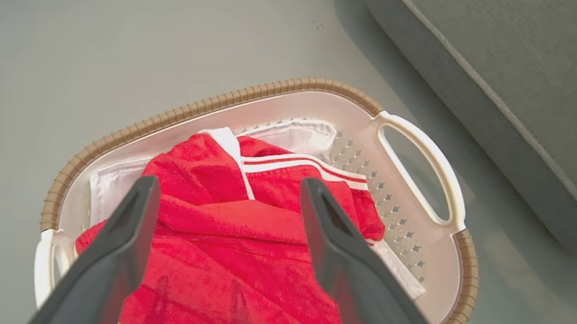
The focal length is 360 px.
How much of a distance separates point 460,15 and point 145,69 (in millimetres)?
381

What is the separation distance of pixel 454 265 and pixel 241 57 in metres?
0.372

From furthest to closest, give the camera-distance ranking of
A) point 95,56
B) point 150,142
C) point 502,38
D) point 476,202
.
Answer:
point 476,202 > point 95,56 > point 502,38 > point 150,142

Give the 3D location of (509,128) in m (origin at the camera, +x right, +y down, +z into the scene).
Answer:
(0.240, -0.037, 0.436)

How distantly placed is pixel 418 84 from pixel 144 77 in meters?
0.405

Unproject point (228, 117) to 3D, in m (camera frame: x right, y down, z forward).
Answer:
(-0.052, -0.040, 0.310)

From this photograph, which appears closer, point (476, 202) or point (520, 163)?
point (520, 163)

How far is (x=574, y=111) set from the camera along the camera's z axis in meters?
0.374

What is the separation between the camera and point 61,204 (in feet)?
0.731

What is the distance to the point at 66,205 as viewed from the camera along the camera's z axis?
0.747 ft

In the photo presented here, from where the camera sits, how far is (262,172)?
318 mm

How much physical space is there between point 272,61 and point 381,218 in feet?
0.935

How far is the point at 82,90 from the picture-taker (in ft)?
1.383

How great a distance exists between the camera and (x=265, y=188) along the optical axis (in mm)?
307

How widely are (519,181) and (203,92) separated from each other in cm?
40.3

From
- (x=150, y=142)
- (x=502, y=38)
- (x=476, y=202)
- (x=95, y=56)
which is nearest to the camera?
(x=150, y=142)

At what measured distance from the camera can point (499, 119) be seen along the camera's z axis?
443 mm

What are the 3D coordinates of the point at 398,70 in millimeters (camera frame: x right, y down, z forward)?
(165, -140, 584)

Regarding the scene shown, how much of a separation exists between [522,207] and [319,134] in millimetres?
335

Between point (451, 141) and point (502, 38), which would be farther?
point (451, 141)

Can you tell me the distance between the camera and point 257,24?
1.805 feet

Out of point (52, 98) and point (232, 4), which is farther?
point (232, 4)

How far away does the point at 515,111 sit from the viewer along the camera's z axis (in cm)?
42.1
